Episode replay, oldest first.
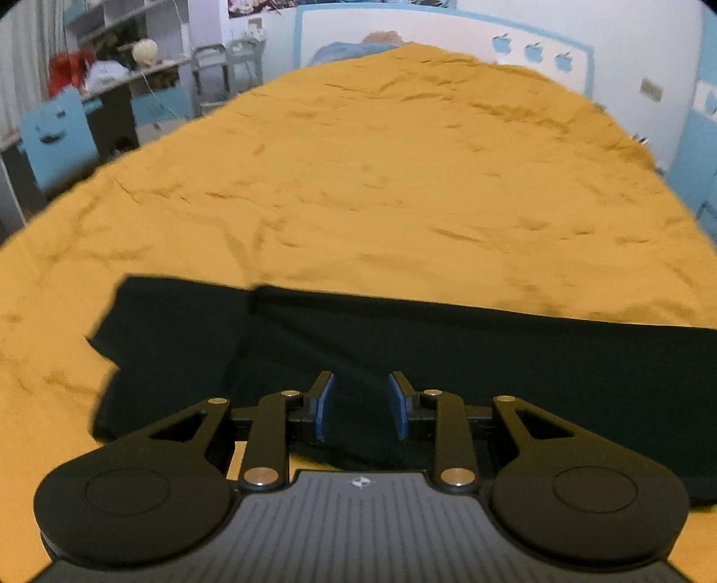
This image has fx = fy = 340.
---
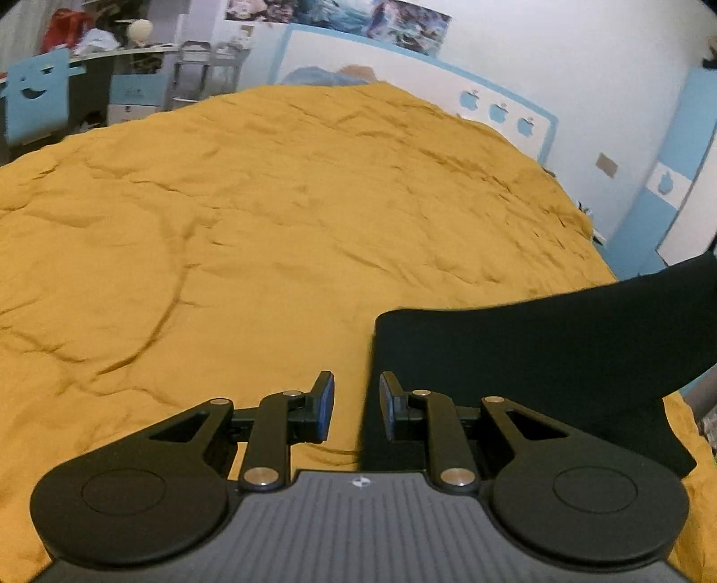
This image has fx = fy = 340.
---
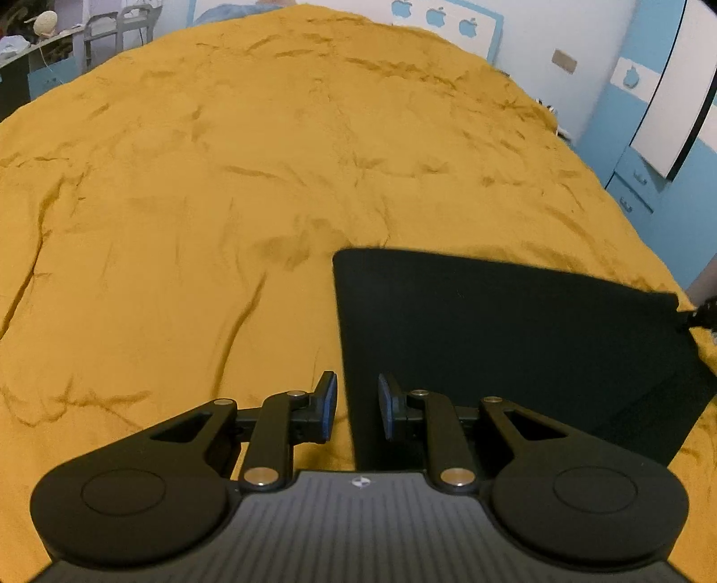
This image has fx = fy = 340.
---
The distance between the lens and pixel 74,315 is 19.1 centimetres.
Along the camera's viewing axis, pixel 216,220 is 29.6 centimetres out.
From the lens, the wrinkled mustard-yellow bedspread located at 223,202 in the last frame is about 31.6 centimetres away.
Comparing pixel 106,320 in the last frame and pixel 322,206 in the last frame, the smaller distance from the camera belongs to pixel 106,320 in the last frame.
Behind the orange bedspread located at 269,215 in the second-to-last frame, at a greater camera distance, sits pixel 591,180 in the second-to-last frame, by 116.7 centimetres.
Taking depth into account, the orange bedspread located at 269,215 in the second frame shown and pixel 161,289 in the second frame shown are 23.2 centimetres apart.
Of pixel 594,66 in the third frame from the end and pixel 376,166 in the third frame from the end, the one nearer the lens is pixel 376,166 in the third frame from the end.
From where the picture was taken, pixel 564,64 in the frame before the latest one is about 130.4 centimetres away.
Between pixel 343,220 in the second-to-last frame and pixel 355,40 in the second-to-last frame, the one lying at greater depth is pixel 355,40 in the second-to-last frame.
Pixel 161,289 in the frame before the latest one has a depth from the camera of 33.1 centimetres.
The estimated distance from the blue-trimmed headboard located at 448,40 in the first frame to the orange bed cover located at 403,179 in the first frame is 143.2 centimetres.
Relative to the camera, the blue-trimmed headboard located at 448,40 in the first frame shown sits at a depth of 131.4 centimetres.
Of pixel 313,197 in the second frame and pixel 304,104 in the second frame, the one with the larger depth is pixel 304,104 in the second frame.
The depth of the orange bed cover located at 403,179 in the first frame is 54.7 centimetres.
